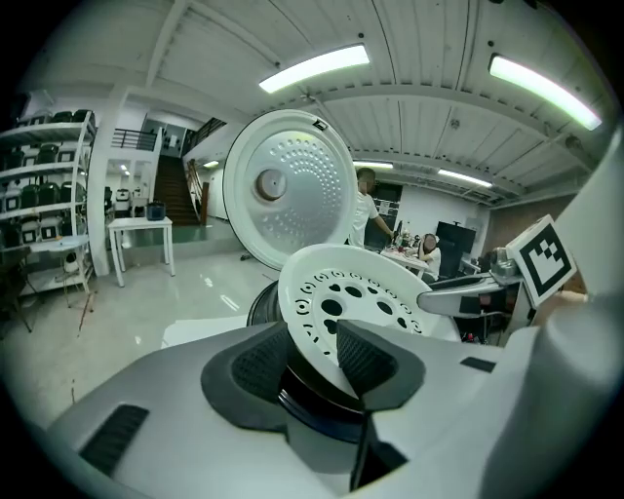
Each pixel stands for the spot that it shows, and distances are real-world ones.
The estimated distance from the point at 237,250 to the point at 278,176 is 3164 mm.
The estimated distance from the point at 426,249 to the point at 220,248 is 3572 mm.
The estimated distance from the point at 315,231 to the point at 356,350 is 214 mm.
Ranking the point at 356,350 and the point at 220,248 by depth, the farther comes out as the point at 220,248.
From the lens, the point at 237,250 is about 2937 mm away.
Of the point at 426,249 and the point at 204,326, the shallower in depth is the point at 204,326.
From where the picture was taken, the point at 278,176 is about 188 mm away.
